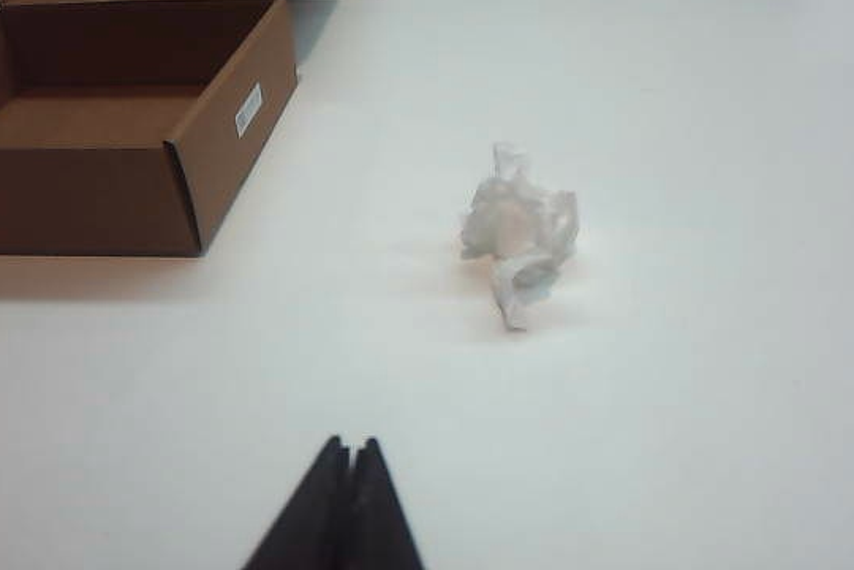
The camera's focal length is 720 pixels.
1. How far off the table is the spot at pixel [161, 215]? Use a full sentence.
Measured up from the table, the spot at pixel [161, 215] is at 0.026m.
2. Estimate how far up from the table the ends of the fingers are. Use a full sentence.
To bring its tips level with the table, the hand must descend 0.130m.
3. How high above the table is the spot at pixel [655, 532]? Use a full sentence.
The spot at pixel [655, 532] is 0.000m above the table.
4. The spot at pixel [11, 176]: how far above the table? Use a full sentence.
The spot at pixel [11, 176] is 0.048m above the table.
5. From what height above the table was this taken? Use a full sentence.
The lens's height over the table is 0.214m.
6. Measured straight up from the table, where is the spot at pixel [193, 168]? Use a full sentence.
The spot at pixel [193, 168] is 0.043m above the table.
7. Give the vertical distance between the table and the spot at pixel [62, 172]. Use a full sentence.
The spot at pixel [62, 172] is 0.050m above the table.
